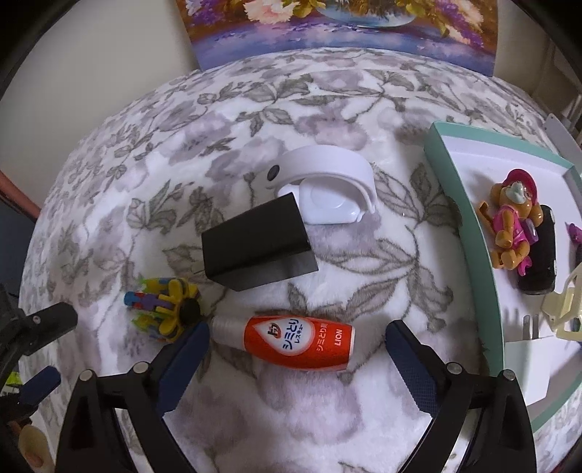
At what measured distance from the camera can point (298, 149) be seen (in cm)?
10.6

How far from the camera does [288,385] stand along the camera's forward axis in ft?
0.354

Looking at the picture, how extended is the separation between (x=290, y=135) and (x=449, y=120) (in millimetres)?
165

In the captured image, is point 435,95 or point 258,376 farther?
point 435,95

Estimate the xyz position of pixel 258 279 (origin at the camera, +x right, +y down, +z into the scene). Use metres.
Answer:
(-0.019, 0.012, 0.116)

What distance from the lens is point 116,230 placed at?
0.168 meters

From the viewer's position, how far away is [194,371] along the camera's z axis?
0.287 feet

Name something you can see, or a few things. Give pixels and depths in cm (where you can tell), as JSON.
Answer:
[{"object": "black hub", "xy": [190, 310], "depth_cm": 11.1}, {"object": "curved band", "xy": [324, 185]}, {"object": "white floor", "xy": [441, 254], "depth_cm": 11.9}]

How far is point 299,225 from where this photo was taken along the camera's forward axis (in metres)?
0.094

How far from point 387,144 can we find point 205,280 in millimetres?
170

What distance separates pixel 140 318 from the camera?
10.4 centimetres

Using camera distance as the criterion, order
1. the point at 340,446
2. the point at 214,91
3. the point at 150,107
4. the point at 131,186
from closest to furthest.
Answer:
the point at 340,446 → the point at 131,186 → the point at 214,91 → the point at 150,107

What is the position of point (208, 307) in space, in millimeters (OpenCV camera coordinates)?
(-53, 32, 129)

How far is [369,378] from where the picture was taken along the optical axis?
0.338 feet

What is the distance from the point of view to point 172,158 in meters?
0.188

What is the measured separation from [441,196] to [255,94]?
0.200 meters

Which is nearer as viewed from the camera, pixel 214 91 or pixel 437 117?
pixel 437 117

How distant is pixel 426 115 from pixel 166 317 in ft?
0.874
